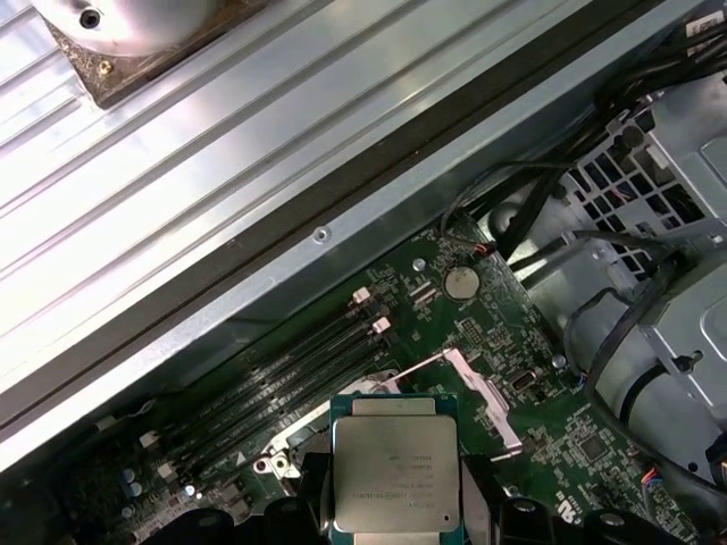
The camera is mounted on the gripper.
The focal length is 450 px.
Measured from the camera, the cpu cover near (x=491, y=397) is 21.6 centimeters away.
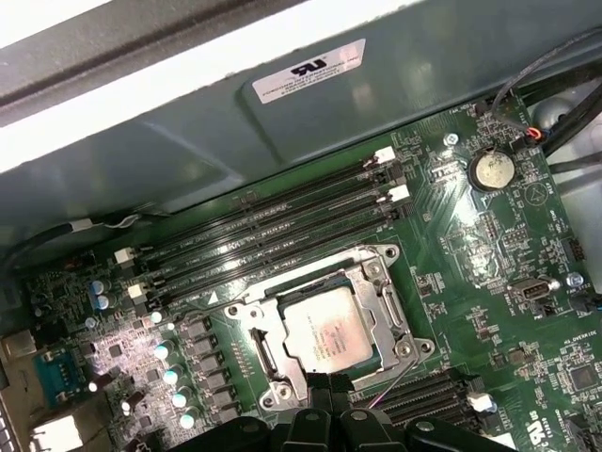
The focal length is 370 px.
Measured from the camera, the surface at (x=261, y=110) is 11.2 centimeters away.
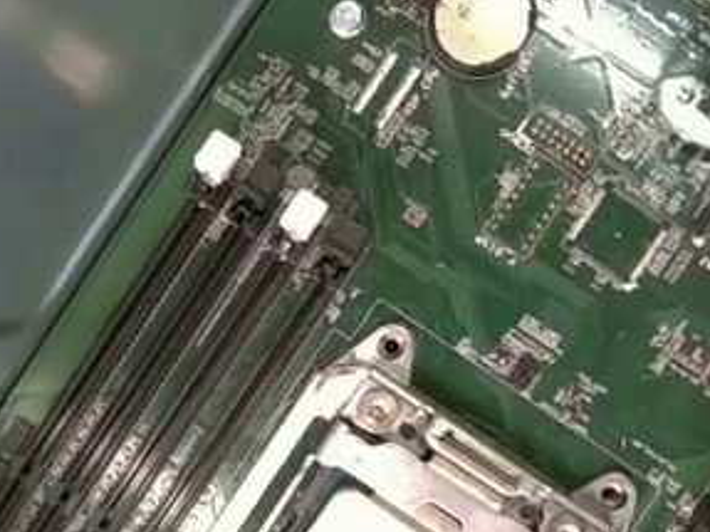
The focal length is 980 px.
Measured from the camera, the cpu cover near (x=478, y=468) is 20.0 centimeters away.
